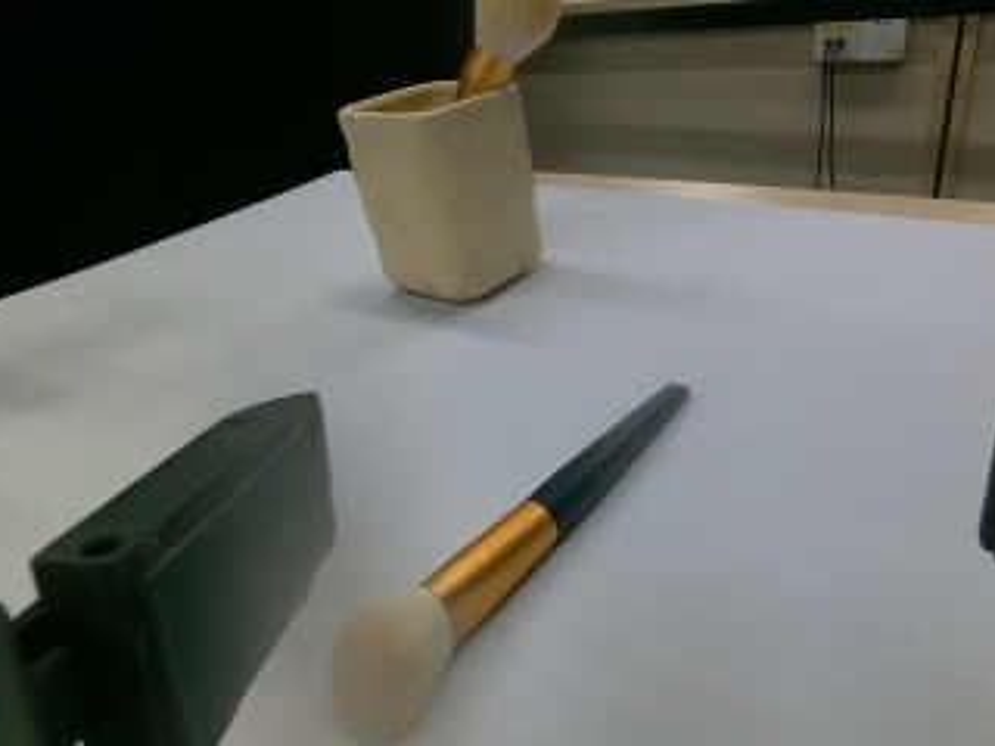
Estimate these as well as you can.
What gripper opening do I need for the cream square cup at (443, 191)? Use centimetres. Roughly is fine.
About 10 cm, judging by the image.
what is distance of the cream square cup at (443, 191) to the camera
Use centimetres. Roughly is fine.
The depth is 35 cm.
